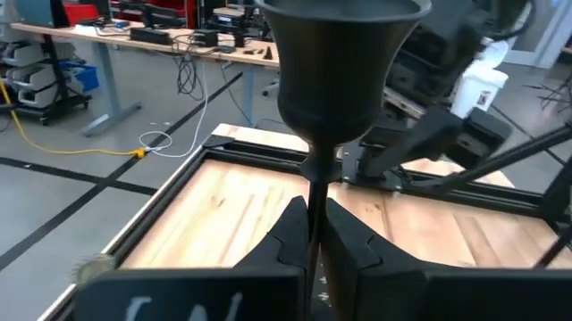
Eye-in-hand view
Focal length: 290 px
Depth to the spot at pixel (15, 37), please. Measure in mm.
2037 mm from the camera.
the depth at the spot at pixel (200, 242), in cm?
It's roughly 44.4 cm from the lens.
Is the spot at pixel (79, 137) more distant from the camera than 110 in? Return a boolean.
false
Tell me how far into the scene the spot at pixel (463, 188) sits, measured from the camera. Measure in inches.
Close to 24.6 in.
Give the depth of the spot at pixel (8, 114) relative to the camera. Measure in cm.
It's 240.5 cm away.
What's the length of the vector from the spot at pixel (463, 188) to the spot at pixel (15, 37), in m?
The distance is about 2.874 m.
